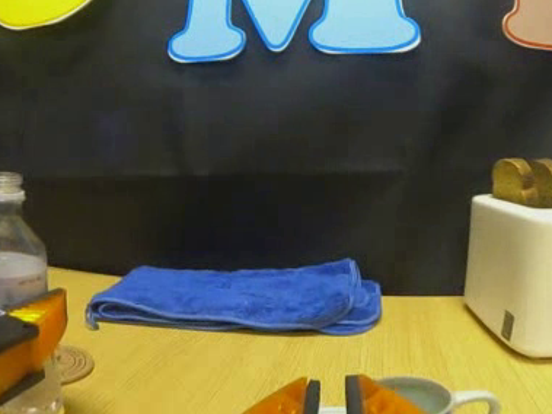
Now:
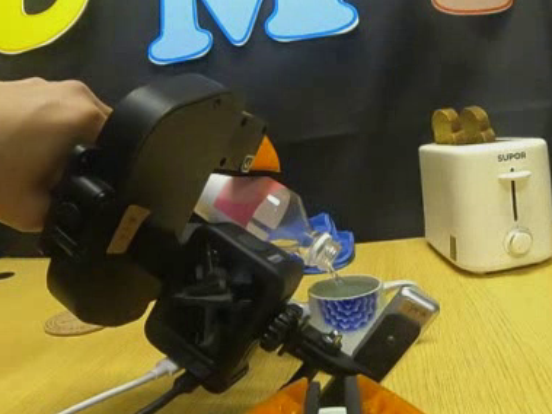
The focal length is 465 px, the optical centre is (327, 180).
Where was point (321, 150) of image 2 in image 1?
[354, 186]
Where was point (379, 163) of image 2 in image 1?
[419, 209]
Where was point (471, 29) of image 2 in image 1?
[540, 66]
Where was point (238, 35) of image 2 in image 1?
[276, 39]
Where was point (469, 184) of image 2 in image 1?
[542, 256]
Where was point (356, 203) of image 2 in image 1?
[385, 250]
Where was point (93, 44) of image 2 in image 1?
[107, 28]
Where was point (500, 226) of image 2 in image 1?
out of view
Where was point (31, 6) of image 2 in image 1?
out of view
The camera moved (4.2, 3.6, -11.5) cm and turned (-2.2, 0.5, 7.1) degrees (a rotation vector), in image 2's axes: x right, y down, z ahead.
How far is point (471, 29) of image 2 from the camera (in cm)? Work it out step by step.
Same point in image 1: (540, 66)
Lens distortion: too large to triangulate
Estimated depth: about 73.7 cm
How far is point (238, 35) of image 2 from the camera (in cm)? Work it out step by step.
Same point in image 1: (276, 39)
Lens distortion: too large to triangulate
Estimated depth: about 72.5 cm
